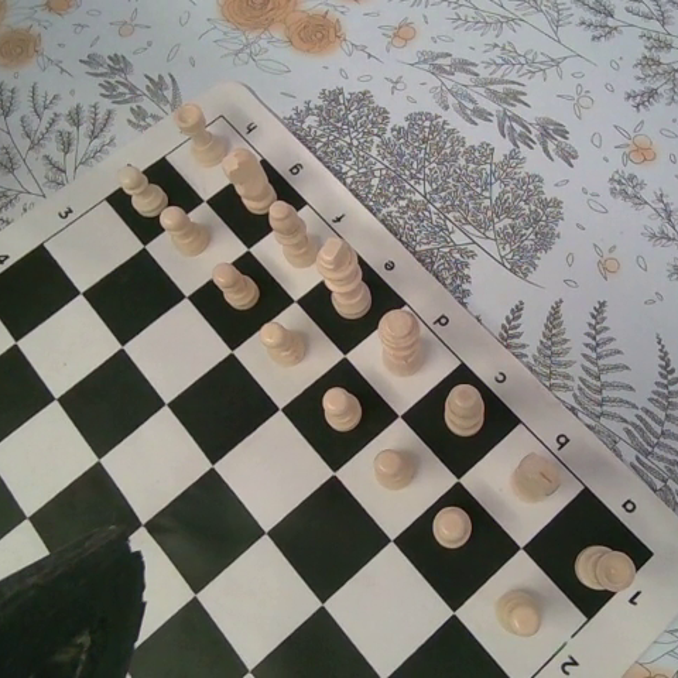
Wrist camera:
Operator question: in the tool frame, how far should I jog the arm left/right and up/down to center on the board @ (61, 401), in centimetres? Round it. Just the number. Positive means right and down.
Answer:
(-17, 7)
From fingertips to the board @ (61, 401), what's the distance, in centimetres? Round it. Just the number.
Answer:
24
